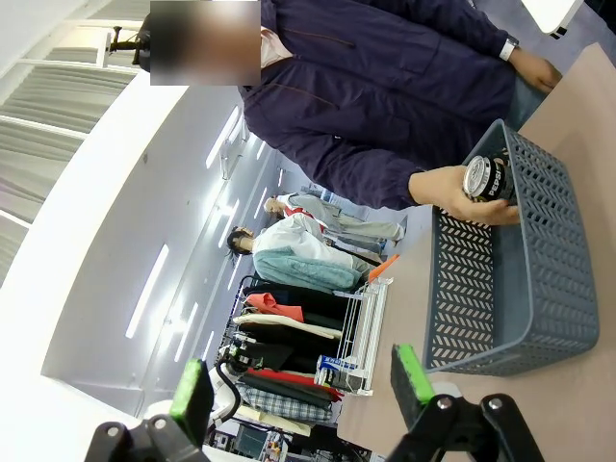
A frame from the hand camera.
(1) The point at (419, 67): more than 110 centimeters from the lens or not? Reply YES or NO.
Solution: NO.
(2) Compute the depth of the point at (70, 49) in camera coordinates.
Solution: Roughly 261.2 centimeters.
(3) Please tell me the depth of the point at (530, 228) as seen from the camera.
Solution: Roughly 32.2 centimeters.
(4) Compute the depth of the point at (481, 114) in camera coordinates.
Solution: Roughly 61.1 centimeters.
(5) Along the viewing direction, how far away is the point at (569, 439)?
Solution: Roughly 25.9 centimeters.
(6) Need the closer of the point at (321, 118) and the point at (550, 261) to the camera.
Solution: The point at (550, 261).
